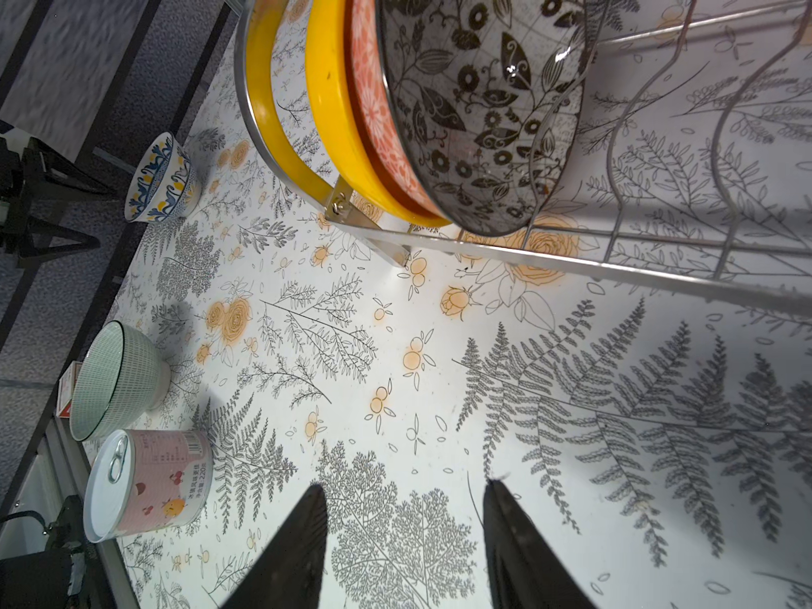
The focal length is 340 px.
1. Given that the dark floral bowl located at 482,62 won't move, must the rack located at 252,41 go left or right to reach it?
Right
2. Is the yellow bowl located at 327,83 left or right of the fingertips from this viewpoint?
Left
3. What's the vertical direction in the image for the gripper to retreat from the yellow bowl located at 327,83?
Down
4. Moving the gripper 7 cm ahead, are its fingertips carried past the rack located at 252,41? (yes/no)
No
